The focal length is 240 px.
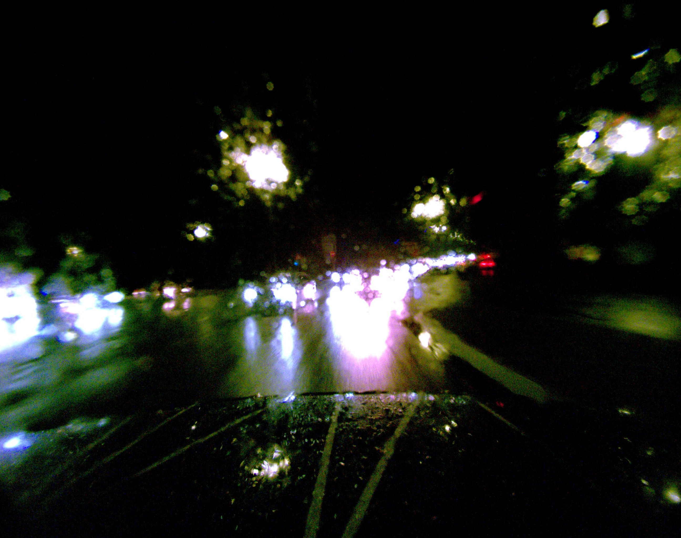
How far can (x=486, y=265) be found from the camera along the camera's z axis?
38653 millimetres

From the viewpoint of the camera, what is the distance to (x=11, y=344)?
21.6 feet

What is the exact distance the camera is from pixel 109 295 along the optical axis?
16362 millimetres

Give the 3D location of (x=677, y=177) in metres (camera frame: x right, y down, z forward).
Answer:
(24.21, -6.78, 17.25)

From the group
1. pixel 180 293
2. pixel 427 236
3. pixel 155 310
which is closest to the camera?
pixel 155 310

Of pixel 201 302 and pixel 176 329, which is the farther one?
pixel 201 302

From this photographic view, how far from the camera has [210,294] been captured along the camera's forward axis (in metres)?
20.8

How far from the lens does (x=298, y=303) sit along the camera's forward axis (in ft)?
33.5

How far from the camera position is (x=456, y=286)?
53.8 feet

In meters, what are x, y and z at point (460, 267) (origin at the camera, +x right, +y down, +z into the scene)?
(3.45, -0.11, 6.95)

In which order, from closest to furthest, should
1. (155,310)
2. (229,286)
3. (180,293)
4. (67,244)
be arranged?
1. (155,310)
2. (180,293)
3. (229,286)
4. (67,244)

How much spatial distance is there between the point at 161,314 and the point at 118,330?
10.3 feet

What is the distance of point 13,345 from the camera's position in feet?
21.0

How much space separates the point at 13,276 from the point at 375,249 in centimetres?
8307

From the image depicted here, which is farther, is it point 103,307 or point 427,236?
point 427,236

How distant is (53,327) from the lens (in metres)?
9.18

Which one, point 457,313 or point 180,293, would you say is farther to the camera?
point 180,293

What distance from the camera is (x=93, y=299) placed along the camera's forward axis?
15.4 metres

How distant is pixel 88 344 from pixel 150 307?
9.84 meters

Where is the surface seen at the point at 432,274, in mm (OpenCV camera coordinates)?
(11395, 373, 29942)

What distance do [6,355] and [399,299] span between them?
12269mm

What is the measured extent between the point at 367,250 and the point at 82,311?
2386 inches

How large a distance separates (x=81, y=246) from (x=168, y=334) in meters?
68.8
